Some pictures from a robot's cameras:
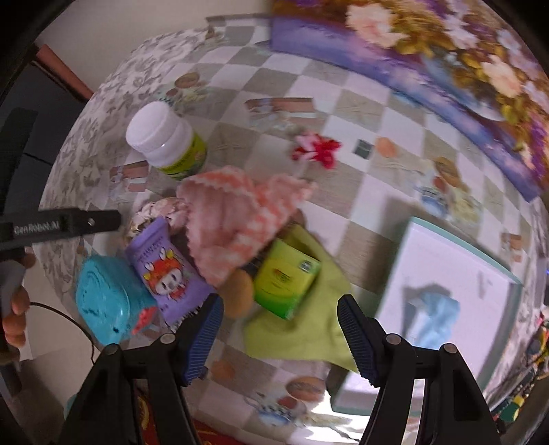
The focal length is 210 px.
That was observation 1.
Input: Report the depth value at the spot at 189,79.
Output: 10 inches
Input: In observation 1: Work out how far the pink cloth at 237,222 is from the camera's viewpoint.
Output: 8 inches
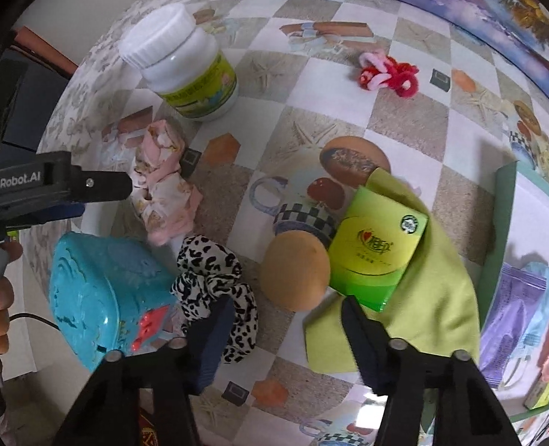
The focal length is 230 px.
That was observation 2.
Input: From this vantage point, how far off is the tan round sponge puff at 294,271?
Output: 5 inches
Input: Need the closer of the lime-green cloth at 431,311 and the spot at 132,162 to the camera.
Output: the lime-green cloth at 431,311
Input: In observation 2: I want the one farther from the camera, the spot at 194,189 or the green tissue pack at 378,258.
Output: the spot at 194,189
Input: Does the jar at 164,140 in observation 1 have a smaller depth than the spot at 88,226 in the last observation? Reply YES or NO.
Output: YES
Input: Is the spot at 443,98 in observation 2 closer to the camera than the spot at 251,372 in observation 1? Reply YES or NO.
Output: YES
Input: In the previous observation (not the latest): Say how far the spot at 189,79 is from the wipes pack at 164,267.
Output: 12 inches
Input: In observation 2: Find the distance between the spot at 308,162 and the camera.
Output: 6 inches
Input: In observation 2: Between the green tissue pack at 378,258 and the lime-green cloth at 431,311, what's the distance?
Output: 2 inches
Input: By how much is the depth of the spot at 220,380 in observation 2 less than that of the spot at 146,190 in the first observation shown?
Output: 3 inches
